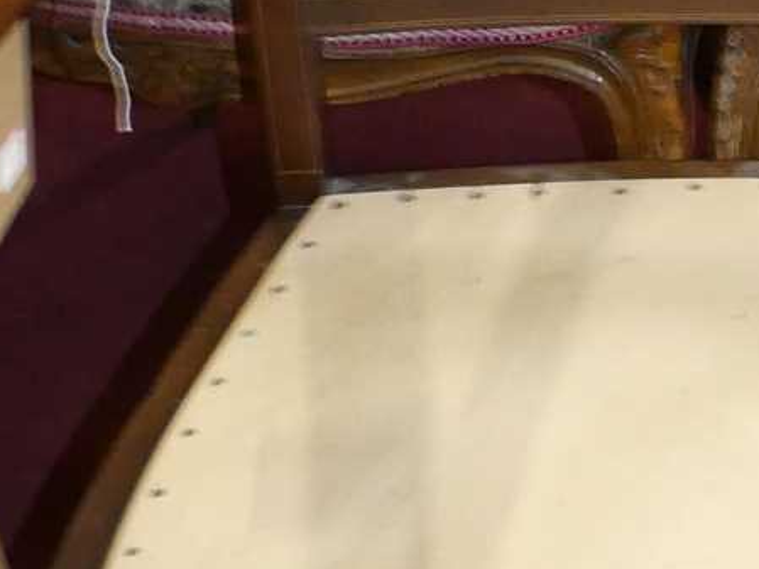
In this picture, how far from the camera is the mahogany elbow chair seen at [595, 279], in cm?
I'd estimate 171.2 cm.
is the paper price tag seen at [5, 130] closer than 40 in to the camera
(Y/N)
N
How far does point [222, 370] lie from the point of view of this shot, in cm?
The depth is 166.7 cm.
